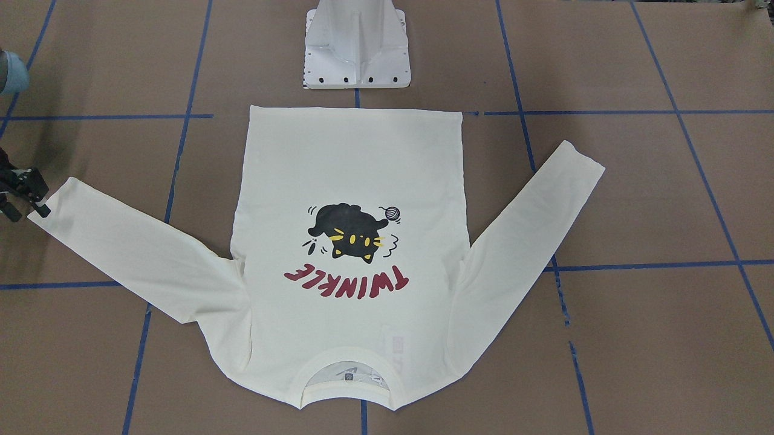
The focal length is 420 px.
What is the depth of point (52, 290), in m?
0.789
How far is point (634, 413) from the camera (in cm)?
75.1
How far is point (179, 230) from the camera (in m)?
0.849
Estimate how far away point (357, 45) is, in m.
0.973
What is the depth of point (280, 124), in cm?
97.1
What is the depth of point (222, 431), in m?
0.709
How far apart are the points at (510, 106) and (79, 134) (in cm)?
100.2
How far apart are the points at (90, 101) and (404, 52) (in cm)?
75.7
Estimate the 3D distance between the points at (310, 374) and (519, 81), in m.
0.852
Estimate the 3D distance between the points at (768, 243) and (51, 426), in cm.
143.7
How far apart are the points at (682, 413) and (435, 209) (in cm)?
58.5
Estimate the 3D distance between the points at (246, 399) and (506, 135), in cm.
78.5
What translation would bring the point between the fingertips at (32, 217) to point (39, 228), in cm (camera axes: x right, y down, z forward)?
0.4, 2.2, 1.3
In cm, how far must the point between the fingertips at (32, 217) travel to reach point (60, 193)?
6.8
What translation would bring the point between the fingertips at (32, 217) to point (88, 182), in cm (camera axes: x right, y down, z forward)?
6.9, -7.4, 6.0
